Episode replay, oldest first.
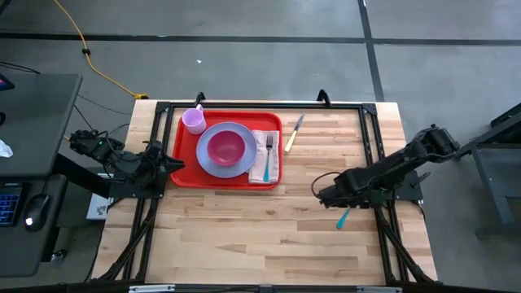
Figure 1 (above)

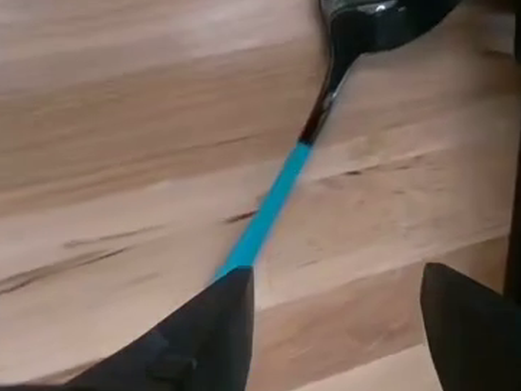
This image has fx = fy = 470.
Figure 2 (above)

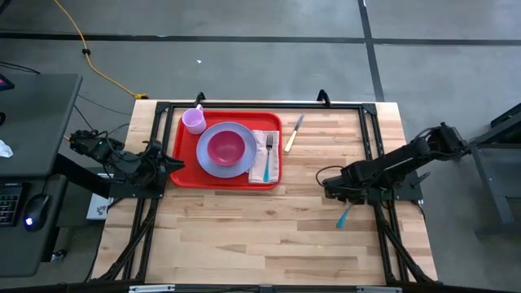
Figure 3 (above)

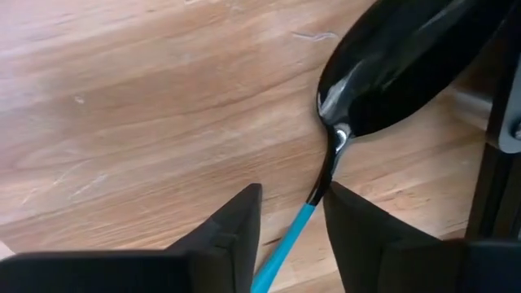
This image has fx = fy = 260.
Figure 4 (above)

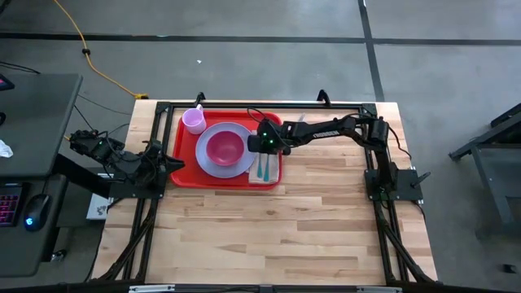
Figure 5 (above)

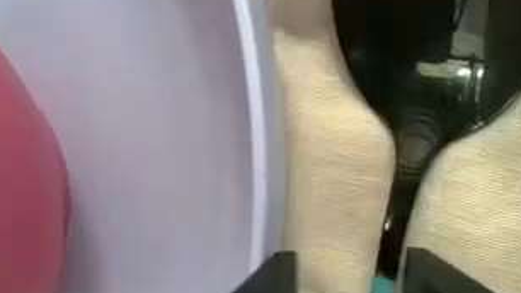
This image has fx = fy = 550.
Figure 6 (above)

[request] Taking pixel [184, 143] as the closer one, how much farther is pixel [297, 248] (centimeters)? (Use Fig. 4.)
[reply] 3.6cm
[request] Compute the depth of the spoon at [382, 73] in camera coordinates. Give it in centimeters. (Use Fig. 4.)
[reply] 8.2cm
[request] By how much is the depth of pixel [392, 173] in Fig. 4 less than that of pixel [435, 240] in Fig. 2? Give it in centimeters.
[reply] 6.5cm
